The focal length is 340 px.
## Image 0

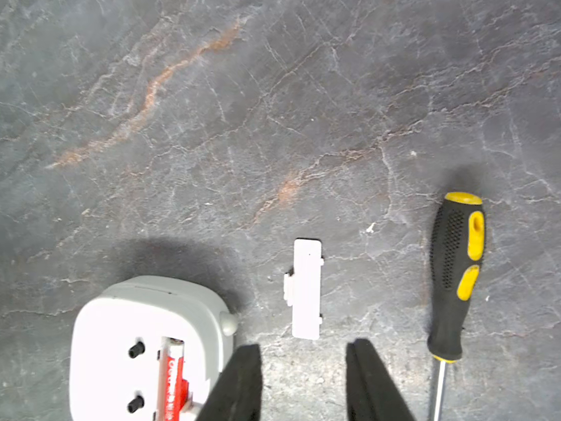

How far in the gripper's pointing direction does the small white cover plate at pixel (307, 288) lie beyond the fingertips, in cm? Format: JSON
{"result_cm": 9.7}
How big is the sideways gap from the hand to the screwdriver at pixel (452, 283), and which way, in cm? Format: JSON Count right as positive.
{"right_cm": 7.6}
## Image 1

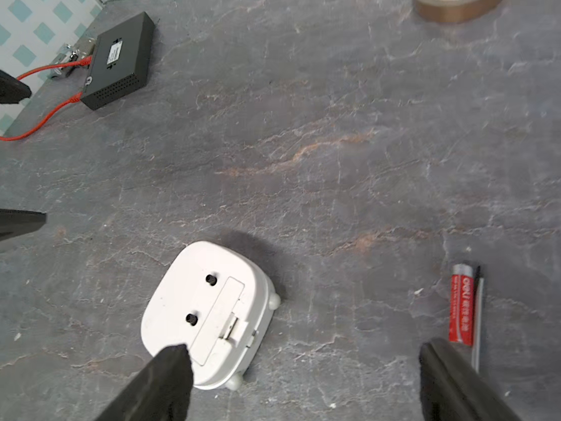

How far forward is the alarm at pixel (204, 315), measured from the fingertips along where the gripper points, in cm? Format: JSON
{"result_cm": 12.4}
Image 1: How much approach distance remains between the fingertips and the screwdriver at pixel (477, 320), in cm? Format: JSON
{"result_cm": 10.3}
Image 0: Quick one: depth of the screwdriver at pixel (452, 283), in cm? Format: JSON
{"result_cm": 17.4}
